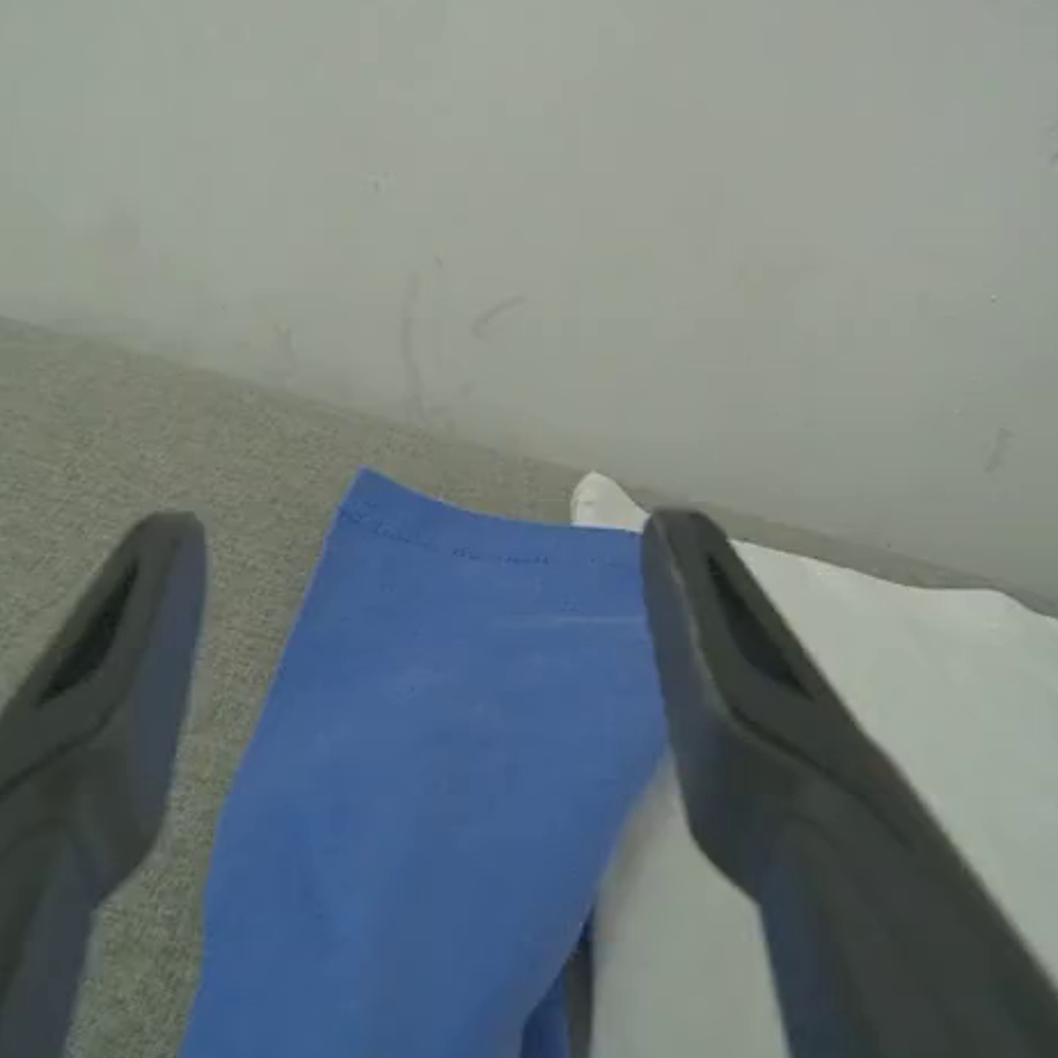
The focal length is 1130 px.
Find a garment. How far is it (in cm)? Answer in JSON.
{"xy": [454, 749], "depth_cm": 23.1}
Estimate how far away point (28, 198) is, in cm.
48.7
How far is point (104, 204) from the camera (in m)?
0.483
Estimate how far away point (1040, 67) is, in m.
0.390
